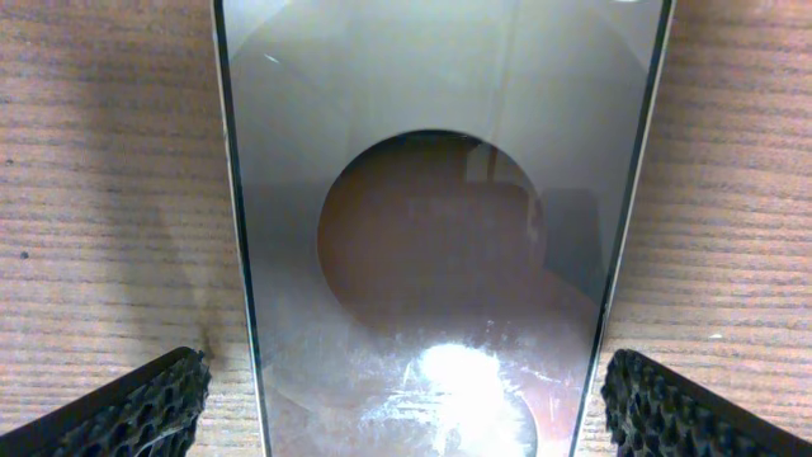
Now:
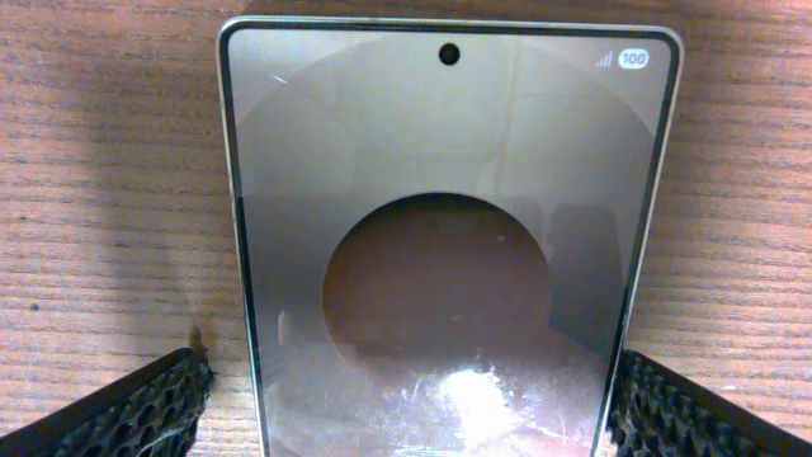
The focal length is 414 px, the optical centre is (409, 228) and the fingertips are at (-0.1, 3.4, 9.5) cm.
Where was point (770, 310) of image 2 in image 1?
[757, 257]
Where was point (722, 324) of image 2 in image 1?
[710, 272]
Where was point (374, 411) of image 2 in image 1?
[369, 357]
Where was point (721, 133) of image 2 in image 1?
[713, 78]
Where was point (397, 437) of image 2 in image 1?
[392, 382]
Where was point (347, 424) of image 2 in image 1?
[341, 370]
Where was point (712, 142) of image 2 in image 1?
[704, 87]
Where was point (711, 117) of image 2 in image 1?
[703, 60]
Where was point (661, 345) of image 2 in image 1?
[651, 294]
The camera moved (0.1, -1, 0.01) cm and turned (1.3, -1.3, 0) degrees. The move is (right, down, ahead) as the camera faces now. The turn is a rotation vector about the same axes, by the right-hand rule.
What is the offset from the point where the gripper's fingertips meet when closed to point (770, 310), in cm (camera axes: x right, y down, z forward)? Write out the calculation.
Same point in image 1: (757, 257)
Lens distortion: small
Corrected for the turn = (757, 257) rotated by (-1.3, 1.3, 0) degrees = (774, 267)
Disparity in y = 267 − 310 = -43 px
Pixels from centre = 267 − 228 = 39 px
Depth = (focal length × move down − pixels from centre × move ahead) ÷ disparity = (414 × (-1) − 39 × 0.01) ÷ (-43) = (-414 − 0.39) ÷ (-43) = -414.39 ÷ (-43) = 9.6 cm
Right of the camera = (x − centre x) × depth ÷ focal length = (770 − 409) × 9.6 ÷ 414 = 8.4 cm
Down from the camera = (y − centre y) × depth ÷ focal length = (310 − 228) × 9.6 ÷ 414 = 1.9 cm
From the fingertips = (right, down, depth) − fingertips = (8.4, 1.9, 9.6) − (-0.1, 3.4, 9.5) = (8.5, -1.5, 0.1) cm
Between the fingers? no
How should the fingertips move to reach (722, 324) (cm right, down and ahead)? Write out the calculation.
Same point in image 1: (710, 272)
Lens distortion: small
Corrected for the turn = (710, 272) rotated by (-1.3, 1.3, 0) degrees = (725, 282)
Disparity in y = 282 − 324 = -42 px
Pixels from centre = 282 − 228 = 54 px
Depth = (focal length × move down − pixels from centre × move ahead) ÷ disparity = (414 × (-1) − 54 × 0.01) ÷ (-42) = (-414 − 0.54) ÷ (-42) = -414.54 ÷ (-42) = 9.9 cm
Right of the camera = (x − centre x) × depth ÷ focal length = (722 − 409) × 9.9 ÷ 414 = 7.5 cm
Down from the camera = (y − centre y) × depth ÷ focal length = (324 − 228) × 9.9 ÷ 414 = 2.3 cm
From the fingertips = (right, down, depth) − fingertips = (7.5, 2.3, 9.9) − (-0.1, 3.4, 9.5) = (7.6, -1.1, 0.4) cm
Between the fingers? no
